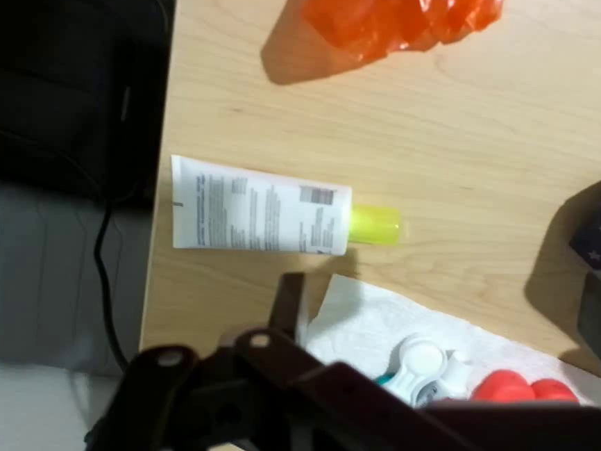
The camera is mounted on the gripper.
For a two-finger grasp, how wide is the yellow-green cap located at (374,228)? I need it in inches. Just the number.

0.8

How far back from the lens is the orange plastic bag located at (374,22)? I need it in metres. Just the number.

0.231

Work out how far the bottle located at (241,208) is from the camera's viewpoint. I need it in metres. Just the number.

0.275

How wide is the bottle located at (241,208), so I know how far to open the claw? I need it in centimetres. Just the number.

4.2

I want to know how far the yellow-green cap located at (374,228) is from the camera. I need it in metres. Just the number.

0.281

